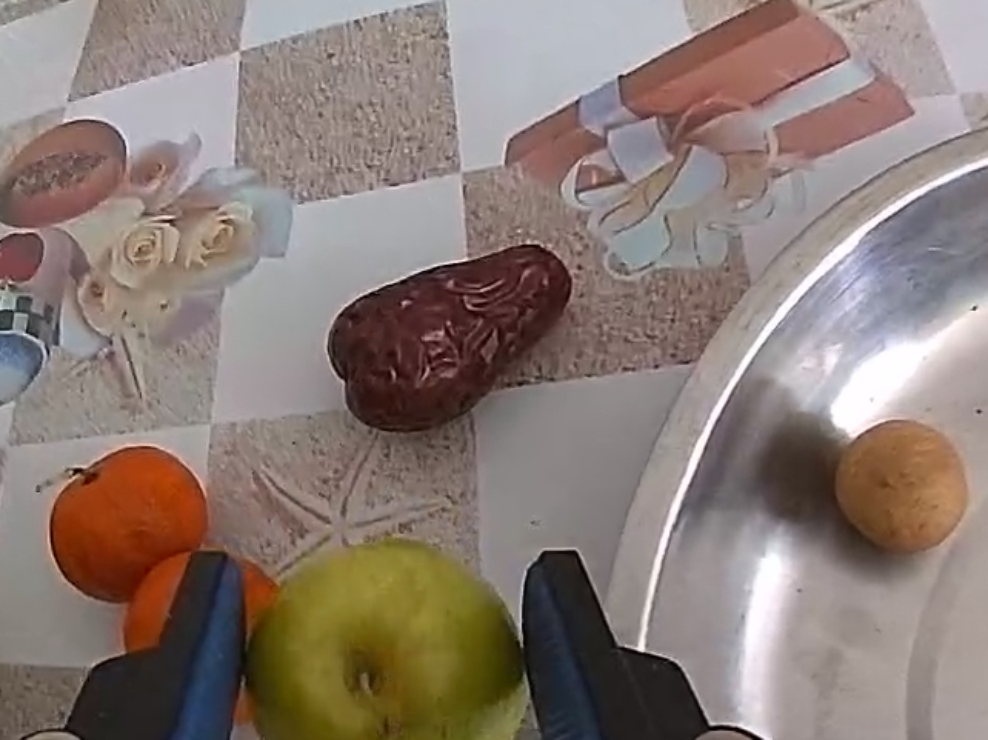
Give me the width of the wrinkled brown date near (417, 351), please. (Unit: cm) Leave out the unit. 2.9
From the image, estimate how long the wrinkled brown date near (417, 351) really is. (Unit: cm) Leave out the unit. 5.5
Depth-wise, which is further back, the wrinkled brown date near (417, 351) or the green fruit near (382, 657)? wrinkled brown date
